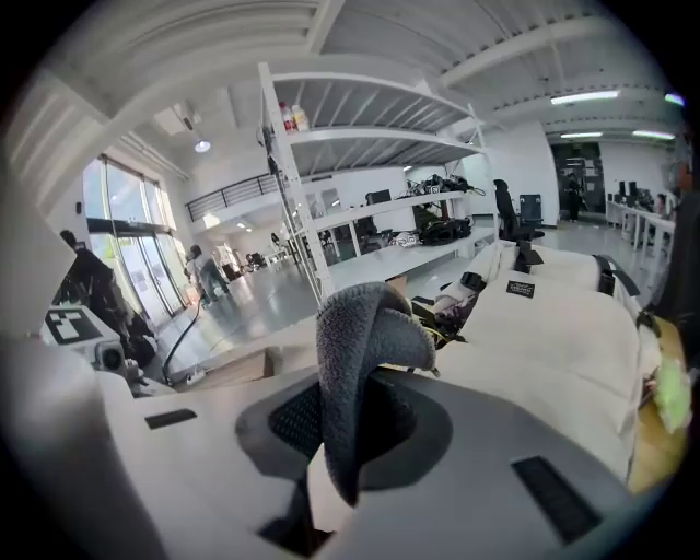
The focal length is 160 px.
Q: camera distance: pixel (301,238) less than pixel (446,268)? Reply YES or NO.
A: YES
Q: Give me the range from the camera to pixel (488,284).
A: 0.24m
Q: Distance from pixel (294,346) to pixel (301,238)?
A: 0.98m
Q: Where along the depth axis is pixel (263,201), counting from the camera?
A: 5.16m
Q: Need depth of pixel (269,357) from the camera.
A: 1.34m
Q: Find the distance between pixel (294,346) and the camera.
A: 1.47m
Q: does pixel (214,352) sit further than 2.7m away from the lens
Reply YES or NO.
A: NO
